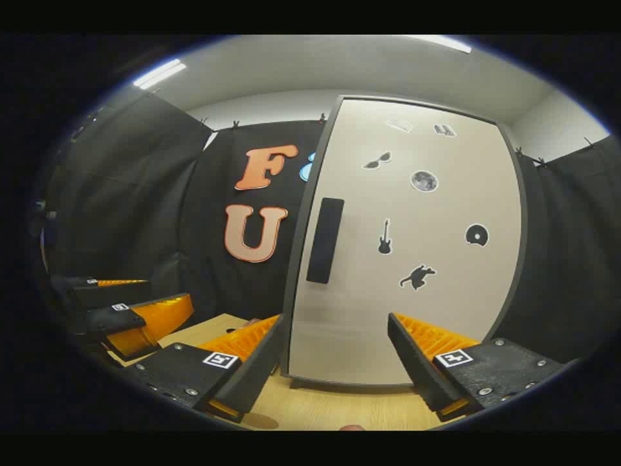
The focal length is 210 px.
Please tell me the depth of the spot at (341, 257) as seen from the camera.
[A] 0.158 m
[B] 0.305 m
[C] 0.081 m
B
Determine the additional camera distance of the spot at (300, 158) over the spot at (319, 173).
[A] 1.250 m
[B] 0.578 m
B
Depth of the spot at (438, 180) from the viewer?
[A] 0.137 m
[B] 0.619 m
[C] 0.291 m
[D] 1.318 m
C
Tell me the distance between the camera and the spot at (344, 201).
[A] 0.322 m
[B] 0.499 m
A
Please give distance of the spot at (353, 82) from the spot at (319, 173).
[A] 1.882 m
[B] 1.202 m
A
Quick sanity check: the spot at (235, 202) more than 2 m out from the camera?
[A] No
[B] Yes
A
Estimate the true distance between the spot at (341, 257) and the spot at (300, 158).
[A] 0.469 m
[B] 2.050 m
[C] 1.254 m
[D] 0.767 m
D
